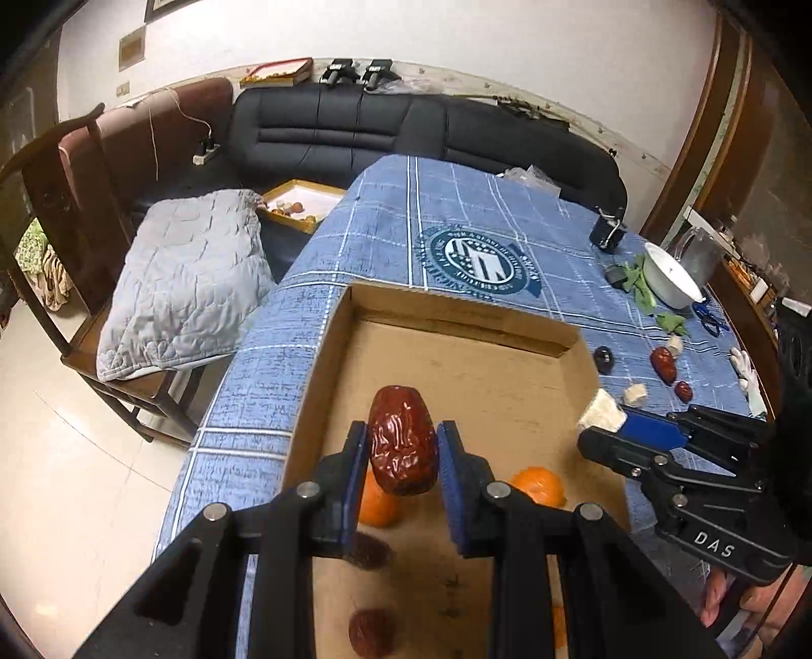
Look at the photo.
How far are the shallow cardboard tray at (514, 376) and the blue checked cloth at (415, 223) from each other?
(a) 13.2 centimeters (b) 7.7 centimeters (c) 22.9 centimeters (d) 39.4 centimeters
(c)

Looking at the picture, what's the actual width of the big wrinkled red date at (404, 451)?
2.4 centimeters

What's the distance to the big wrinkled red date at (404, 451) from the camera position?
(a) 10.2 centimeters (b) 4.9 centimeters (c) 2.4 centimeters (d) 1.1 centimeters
(a)

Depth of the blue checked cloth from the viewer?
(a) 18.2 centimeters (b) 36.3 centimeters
(b)

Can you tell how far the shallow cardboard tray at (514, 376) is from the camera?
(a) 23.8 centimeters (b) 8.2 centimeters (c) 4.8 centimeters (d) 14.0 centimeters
(a)

